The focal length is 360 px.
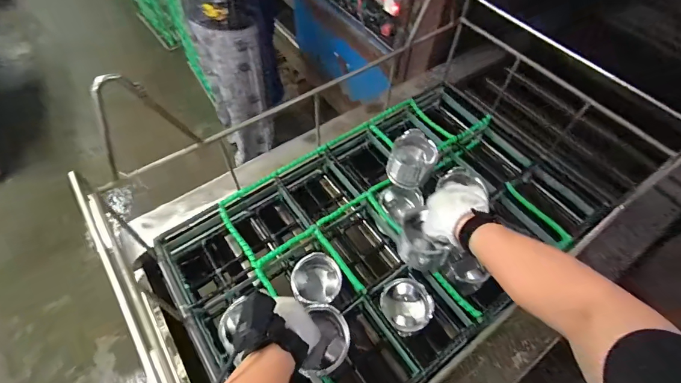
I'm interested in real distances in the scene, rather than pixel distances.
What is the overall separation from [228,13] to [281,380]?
1.027m

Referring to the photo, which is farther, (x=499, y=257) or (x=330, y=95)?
(x=330, y=95)

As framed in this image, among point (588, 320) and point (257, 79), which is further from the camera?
point (257, 79)

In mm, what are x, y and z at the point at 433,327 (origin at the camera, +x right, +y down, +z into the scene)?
(180, 263, 716)

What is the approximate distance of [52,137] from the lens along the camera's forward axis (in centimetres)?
190.9

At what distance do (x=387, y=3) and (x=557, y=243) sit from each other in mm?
833

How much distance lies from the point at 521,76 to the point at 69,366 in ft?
6.197

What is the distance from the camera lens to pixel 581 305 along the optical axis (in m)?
0.394

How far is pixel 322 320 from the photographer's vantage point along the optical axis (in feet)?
1.925

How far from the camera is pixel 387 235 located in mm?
798

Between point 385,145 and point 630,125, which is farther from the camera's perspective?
point 385,145

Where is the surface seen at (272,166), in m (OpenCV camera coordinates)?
(-0.170, -0.064, 0.894)

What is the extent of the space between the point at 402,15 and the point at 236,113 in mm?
664

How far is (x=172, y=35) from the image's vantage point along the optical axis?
2.284 meters

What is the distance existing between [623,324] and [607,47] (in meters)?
0.537

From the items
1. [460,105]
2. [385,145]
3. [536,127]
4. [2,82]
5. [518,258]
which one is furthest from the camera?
[2,82]

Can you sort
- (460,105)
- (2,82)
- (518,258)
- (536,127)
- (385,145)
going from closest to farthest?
(518,258) → (385,145) → (460,105) → (536,127) → (2,82)

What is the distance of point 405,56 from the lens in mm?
1195

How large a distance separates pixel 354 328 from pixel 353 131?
17.52 inches

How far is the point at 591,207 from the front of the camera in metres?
0.810

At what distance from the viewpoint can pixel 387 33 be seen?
1170 mm

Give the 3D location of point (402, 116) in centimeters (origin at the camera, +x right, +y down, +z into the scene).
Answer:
(16.7, -20.5, 97.6)

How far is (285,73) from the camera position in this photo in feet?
6.819
